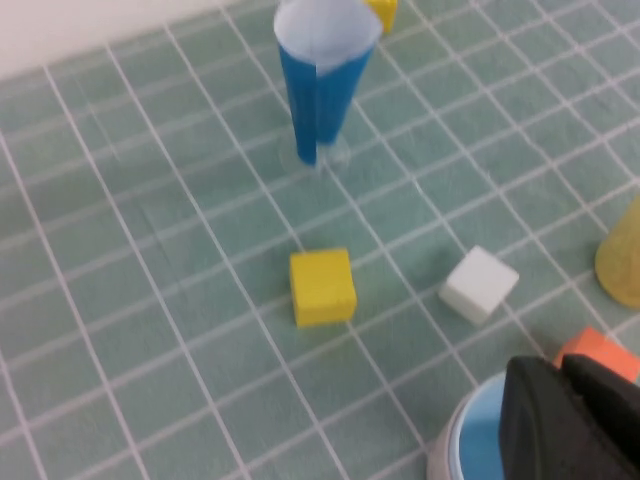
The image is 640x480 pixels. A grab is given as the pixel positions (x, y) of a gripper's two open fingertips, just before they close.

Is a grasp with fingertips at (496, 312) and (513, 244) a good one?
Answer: No

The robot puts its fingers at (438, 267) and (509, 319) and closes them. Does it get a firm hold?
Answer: Yes

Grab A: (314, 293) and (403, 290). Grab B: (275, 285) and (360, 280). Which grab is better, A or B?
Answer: B

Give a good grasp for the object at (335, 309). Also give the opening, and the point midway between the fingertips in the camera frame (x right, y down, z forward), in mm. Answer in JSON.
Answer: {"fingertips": [[275, 301], [364, 291]], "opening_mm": 59, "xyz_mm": [-1, 32, 398]}

